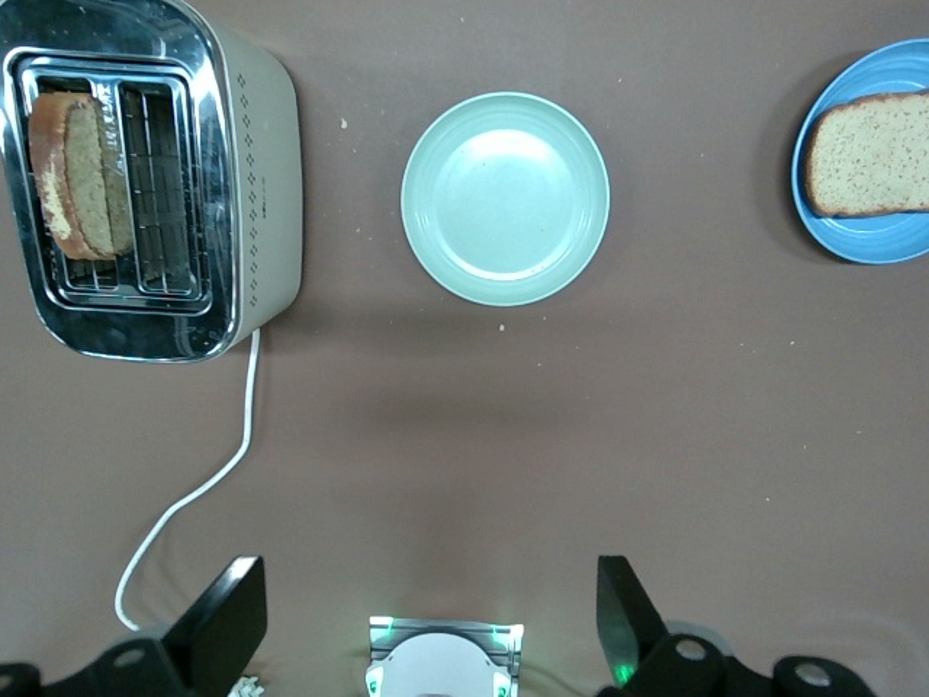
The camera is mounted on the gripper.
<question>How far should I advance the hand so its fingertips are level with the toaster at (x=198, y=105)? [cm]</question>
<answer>Roughly 22.1 cm.</answer>
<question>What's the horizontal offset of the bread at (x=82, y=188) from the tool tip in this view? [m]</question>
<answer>Left by 0.235 m.</answer>
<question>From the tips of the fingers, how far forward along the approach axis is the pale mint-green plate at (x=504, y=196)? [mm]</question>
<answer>Roughly 406 mm.</answer>
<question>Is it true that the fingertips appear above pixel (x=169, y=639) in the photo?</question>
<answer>Yes.</answer>
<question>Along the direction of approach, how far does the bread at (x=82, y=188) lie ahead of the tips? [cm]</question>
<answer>Roughly 20.1 cm.</answer>
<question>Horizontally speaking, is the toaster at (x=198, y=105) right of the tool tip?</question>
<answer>No.</answer>
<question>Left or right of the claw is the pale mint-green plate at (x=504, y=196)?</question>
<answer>Right.</answer>
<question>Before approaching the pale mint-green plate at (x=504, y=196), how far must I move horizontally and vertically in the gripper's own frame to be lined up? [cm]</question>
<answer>Right by 4.4 cm; up by 18.3 cm.</answer>
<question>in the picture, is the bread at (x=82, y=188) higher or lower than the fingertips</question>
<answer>Higher.</answer>
